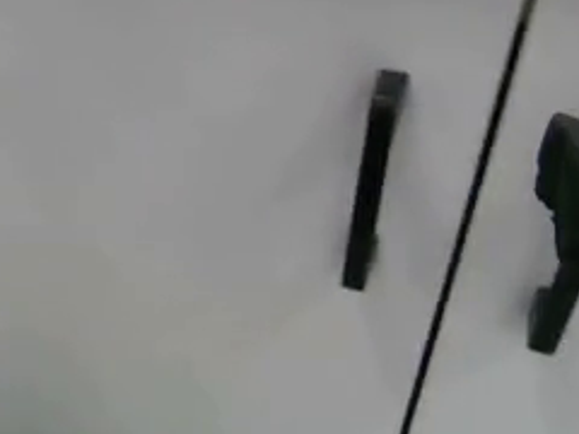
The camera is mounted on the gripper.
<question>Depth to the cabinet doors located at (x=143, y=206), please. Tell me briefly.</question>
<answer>15.3 inches, roughly.</answer>
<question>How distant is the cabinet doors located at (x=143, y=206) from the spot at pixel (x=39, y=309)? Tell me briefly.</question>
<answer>Estimated: 5.0 inches.</answer>
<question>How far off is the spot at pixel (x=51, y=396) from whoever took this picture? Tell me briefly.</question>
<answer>Its depth is about 20.4 inches.</answer>
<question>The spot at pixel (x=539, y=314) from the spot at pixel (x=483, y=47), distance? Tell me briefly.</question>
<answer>4.5 inches or so.</answer>
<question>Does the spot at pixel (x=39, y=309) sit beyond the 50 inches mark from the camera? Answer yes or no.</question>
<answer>no</answer>
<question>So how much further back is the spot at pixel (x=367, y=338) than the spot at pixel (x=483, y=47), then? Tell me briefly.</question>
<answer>4.2 inches behind.</answer>
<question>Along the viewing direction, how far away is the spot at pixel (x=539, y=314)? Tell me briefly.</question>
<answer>Around 13.3 inches.</answer>
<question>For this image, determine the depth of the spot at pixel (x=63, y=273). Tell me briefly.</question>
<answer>The camera is 17.3 inches from the spot at pixel (x=63, y=273).</answer>
